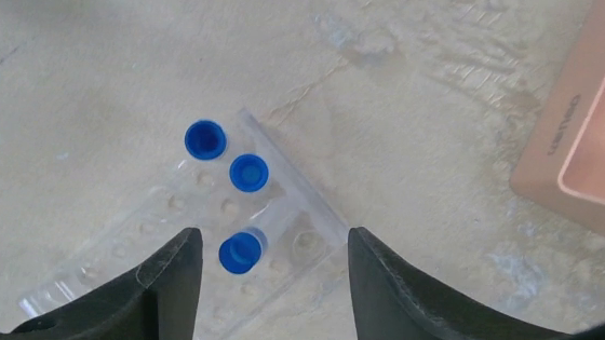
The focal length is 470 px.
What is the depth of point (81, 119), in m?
0.240
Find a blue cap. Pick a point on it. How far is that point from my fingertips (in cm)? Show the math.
Where the fingertips would meet: pixel (274, 236), depth ≈ 15.0 cm
Blue cap: pixel (205, 137), depth ≈ 15.4 cm
Forward = object depth − fingertip depth = 15.4 − 15.0 = 0.4 cm
Right of the fingertips ≈ -2.3 cm
Down from the fingertips ≈ -3.2 cm
Straight-line distance = √(forward² + right² + down²) = √(0.4² + (-2.3)² + (-3.2)²) = 4.0 cm
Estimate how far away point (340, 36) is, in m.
0.242
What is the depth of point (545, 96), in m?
0.243
